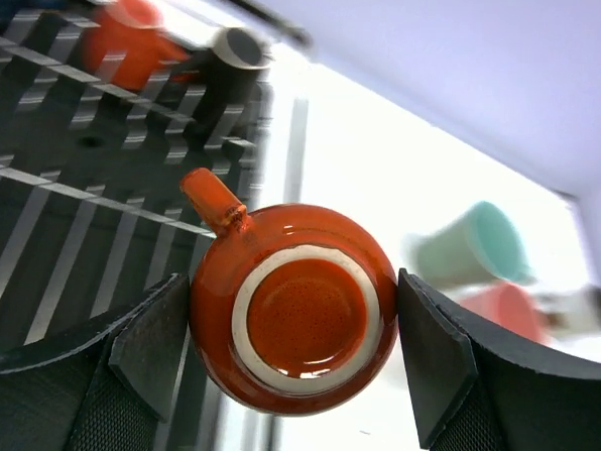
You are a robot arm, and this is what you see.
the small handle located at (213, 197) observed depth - 5.3 inches
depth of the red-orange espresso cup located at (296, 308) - 5.0 inches
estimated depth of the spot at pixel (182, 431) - 11.3 inches
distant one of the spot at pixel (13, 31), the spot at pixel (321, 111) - the spot at pixel (321, 111)
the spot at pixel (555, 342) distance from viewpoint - 24.4 inches
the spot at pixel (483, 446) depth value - 2.8 inches
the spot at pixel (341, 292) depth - 5.1 inches
